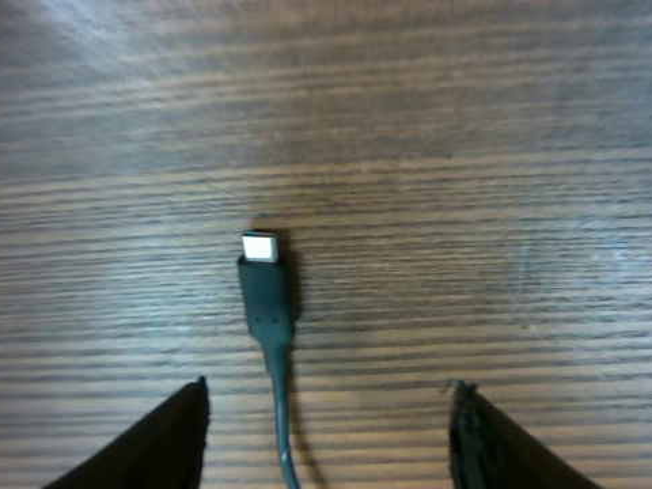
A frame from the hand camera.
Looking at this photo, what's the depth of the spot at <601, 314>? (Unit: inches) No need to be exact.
Looks like 4in.
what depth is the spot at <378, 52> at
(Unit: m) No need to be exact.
The depth is 0.08m.
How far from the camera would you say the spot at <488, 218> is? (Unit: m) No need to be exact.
Its depth is about 0.10m.
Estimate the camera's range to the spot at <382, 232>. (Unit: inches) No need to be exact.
It's 4in away.
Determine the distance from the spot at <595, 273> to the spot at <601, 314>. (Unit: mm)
~13mm
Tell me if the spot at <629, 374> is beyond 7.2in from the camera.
no
